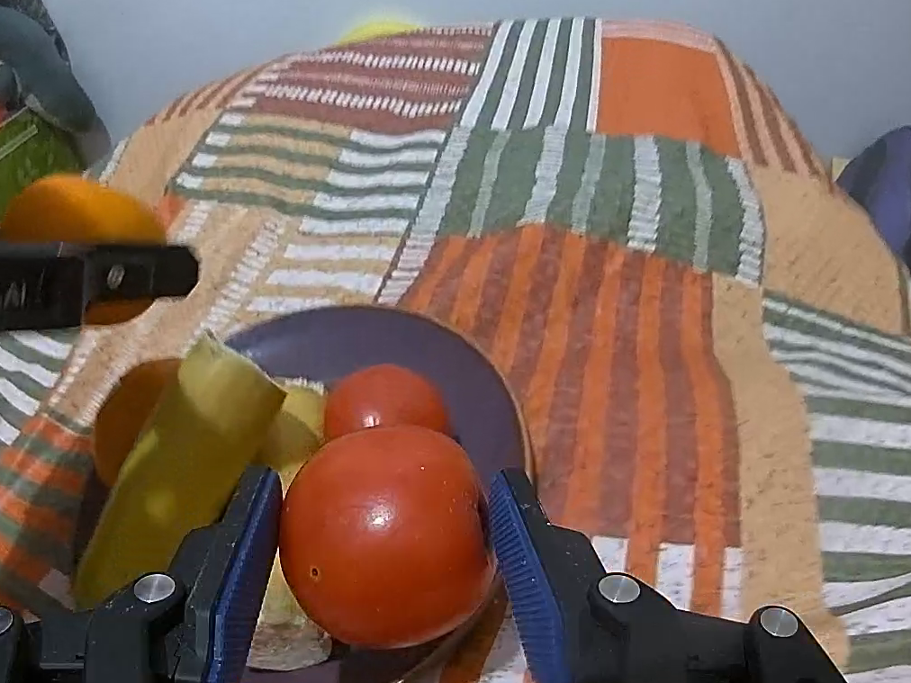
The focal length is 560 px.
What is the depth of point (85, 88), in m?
1.33
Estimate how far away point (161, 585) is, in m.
0.08
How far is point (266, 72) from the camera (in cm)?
47.9
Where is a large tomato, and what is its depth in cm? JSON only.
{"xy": [384, 545], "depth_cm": 10.1}
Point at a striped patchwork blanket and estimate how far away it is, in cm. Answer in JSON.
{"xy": [599, 200], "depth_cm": 29.5}
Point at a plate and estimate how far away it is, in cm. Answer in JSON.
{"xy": [324, 346], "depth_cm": 25.6}
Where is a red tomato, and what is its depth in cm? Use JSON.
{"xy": [379, 395], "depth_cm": 18.6}
